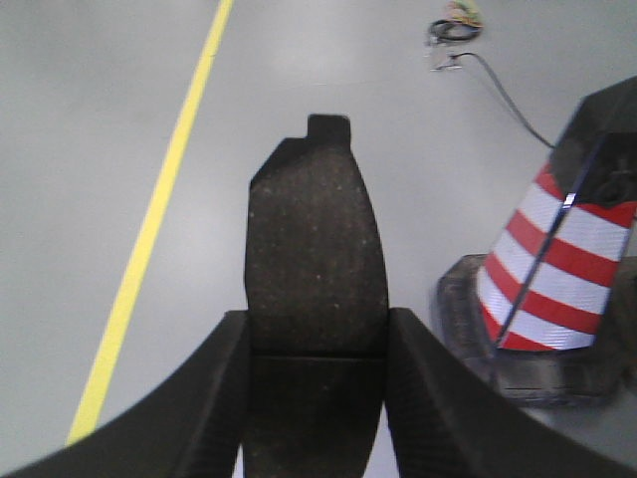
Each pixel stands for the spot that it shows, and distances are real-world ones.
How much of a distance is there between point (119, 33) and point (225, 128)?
0.97 metres

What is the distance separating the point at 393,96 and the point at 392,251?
2.338 ft

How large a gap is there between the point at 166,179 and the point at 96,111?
54.9cm

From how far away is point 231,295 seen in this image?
1290 millimetres

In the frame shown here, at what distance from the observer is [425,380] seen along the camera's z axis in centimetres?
9.2

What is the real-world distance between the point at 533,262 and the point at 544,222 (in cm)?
8.0

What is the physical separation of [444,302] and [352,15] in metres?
1.55

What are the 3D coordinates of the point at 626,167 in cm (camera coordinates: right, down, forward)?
(43.9, -7.9, 70.6)

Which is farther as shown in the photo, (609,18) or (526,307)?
(609,18)

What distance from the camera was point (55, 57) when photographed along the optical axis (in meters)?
2.21

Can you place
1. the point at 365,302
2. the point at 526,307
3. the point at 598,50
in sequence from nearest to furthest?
1. the point at 365,302
2. the point at 526,307
3. the point at 598,50

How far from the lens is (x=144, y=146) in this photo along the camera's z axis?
1727 millimetres

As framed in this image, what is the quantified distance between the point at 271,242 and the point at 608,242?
83.8 cm

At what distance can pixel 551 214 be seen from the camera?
79.6 cm

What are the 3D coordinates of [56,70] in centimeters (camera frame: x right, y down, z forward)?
(-113.2, -66.1, 213.3)

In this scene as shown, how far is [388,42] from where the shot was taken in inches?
80.40

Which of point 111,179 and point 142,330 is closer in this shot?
point 142,330

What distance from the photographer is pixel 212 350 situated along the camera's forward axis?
10.5cm

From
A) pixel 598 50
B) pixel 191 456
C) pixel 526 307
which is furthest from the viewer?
pixel 598 50

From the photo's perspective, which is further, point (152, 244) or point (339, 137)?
point (152, 244)

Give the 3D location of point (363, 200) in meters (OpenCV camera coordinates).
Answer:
(0.011, -0.005, 0.119)

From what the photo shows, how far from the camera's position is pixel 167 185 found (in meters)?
1.59

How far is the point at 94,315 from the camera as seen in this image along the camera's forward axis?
128.7cm
